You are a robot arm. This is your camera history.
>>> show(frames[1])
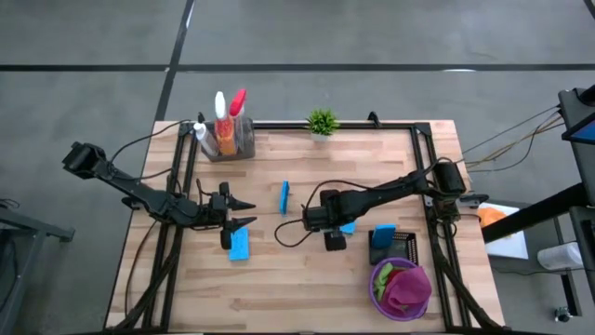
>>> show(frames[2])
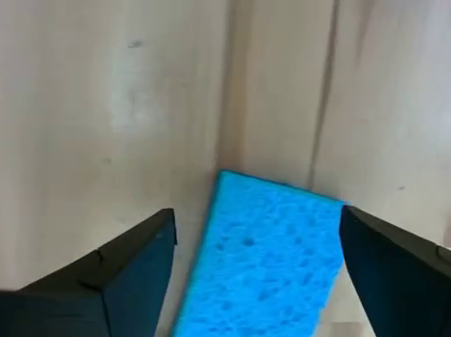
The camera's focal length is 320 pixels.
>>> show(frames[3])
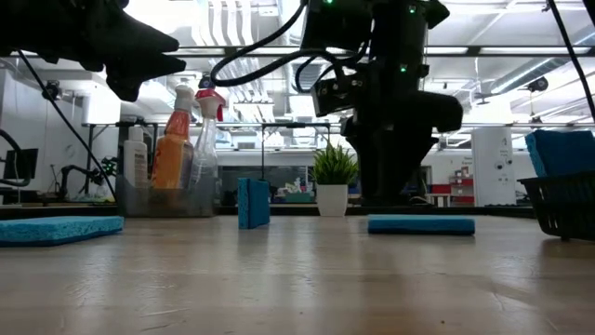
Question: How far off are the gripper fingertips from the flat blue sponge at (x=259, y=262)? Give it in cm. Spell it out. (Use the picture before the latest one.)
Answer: Four centimetres.

